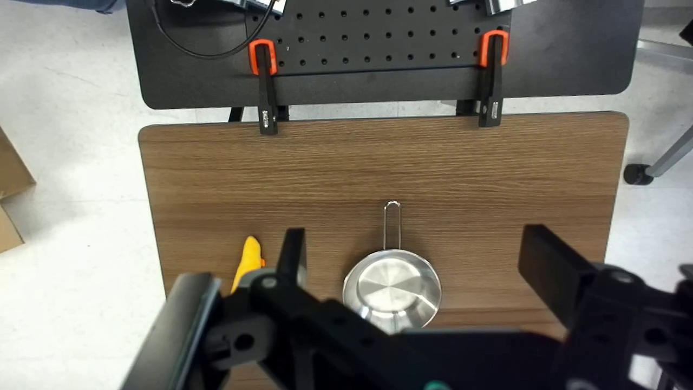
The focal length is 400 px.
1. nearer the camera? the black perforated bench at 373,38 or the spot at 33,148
The black perforated bench at 373,38
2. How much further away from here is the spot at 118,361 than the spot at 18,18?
Around 39.1cm
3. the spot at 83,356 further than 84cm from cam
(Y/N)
Y
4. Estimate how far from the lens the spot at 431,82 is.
Around 48.3cm
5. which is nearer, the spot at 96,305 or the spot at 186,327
The spot at 186,327
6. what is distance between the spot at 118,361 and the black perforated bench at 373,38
Around 161.3cm
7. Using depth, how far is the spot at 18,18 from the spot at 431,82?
Around 127.8cm
